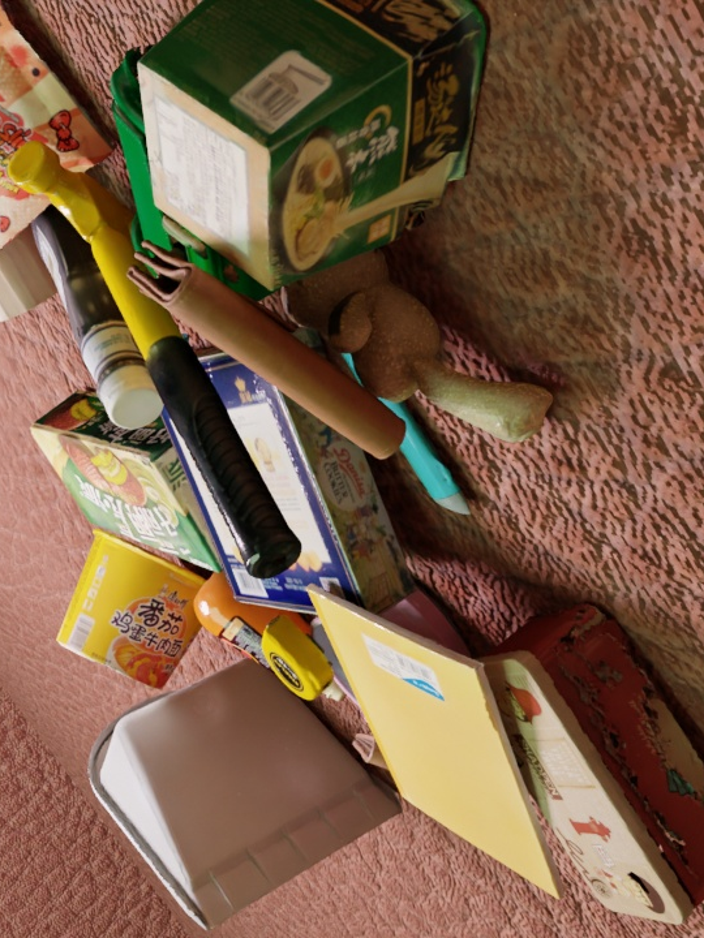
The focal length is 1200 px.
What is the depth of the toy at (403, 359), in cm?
59.5
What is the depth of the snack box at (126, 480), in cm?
99.6
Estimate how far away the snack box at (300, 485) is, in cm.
78.9
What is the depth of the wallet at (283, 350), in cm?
57.7
